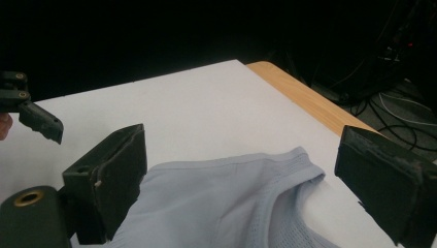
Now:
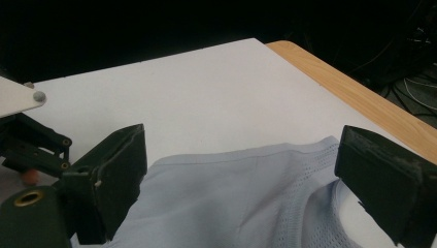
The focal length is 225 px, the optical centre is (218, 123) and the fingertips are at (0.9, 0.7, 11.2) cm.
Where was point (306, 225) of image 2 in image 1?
[274, 219]
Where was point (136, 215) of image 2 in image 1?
[136, 210]
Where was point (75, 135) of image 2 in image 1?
[75, 149]
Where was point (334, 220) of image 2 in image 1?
[297, 215]
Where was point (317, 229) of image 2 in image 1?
[284, 222]
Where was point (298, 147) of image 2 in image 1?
[271, 156]
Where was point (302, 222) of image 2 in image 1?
[270, 217]
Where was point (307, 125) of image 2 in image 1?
[280, 137]
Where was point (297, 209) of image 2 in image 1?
[267, 206]
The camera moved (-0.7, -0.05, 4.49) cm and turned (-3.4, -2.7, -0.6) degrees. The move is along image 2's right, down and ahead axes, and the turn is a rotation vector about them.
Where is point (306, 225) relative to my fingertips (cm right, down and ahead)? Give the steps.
Match in image 1: (274, 219)
Lens distortion: small
Without the rotation = (274, 219) rotated by (3.4, 2.7, 0.6) degrees = (283, 205)
Disparity in x = 283 − 306 = -23 px
Pixels from centre = 283 − 218 = 65 px
Depth = (focal length × move right − pixels from centre × move ahead) ÷ disparity = (225 × (-0.7) − 65 × 4.49) ÷ (-23) = (-157.5 − 291.85) ÷ (-23) = -449.35 ÷ (-23) = 19.5 cm
Right of the camera ≈ 7.8 cm
Down from the camera ≈ 9.0 cm
Offset = (right, down, depth) − fingertips = (7.8, 9.0, 19.5) − (0.9, 0.7, 11.2) = (6.9, 8.3, 8.3) cm
Between the fingers? no
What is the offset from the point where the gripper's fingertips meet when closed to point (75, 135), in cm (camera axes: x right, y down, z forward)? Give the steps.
Match in image 1: (75, 149)
Lens distortion: small
Without the rotation = (75, 149) rotated by (3.4, 2.7, 0.6) degrees = (90, 134)
Disparity in x = 90 − 75 = 15 px
Pixels from centre = 90 − 218 = -128 px
Depth = (focal length × move right − pixels from centre × move ahead) ÷ disparity = (225 × (-0.7) − (-128) × 4.49) ÷ 15 = (-157.5 − (-574.72)) ÷ 15 = 417.22 ÷ 15 = 27.8 cm
Right of the camera = (x − centre x) × depth ÷ focal length = (75 − 218) × 27.8 ÷ 225 = -17.7 cm
Down from the camera = (y − centre y) × depth ÷ focal length = (135 − 123) × 27.8 ÷ 225 = 1.5 cm
Offset = (right, down, depth) − fingertips = (-17.7, 1.5, 27.8) − (0.9, 0.7, 11.2) = (-18.6, 0.8, 16.6) cm
Between the fingers? no
